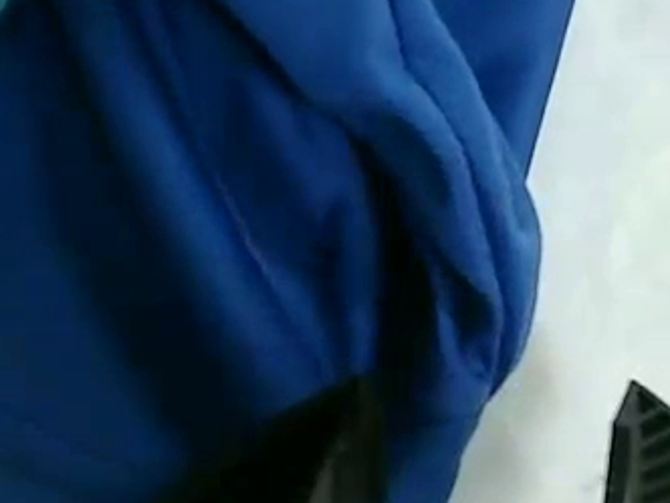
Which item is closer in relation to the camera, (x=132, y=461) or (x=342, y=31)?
(x=342, y=31)

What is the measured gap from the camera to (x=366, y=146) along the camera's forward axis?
0.122m

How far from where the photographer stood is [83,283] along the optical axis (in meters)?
0.134

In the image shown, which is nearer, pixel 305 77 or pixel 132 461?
pixel 305 77

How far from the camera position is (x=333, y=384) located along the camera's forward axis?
0.128 m

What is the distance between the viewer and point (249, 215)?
0.410 ft

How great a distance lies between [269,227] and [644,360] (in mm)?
62

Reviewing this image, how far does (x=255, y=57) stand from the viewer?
118 mm

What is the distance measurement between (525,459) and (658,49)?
6.9 cm

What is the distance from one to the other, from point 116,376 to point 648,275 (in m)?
0.082

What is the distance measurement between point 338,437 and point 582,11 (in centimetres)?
8.0

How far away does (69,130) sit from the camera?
0.437ft

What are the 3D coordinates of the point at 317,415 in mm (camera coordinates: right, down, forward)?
(-2, 21, 118)

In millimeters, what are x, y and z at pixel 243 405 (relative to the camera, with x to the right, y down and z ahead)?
(-13, 21, 129)

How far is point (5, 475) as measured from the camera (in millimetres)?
132

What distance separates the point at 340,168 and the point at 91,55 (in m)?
0.035

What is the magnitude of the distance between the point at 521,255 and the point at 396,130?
2.8 centimetres

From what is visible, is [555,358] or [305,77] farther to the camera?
[555,358]

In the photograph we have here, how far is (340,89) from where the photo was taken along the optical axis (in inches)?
4.01

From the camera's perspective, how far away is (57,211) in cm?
13.5

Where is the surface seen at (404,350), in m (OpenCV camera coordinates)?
(0.010, 0.014, 0.127)
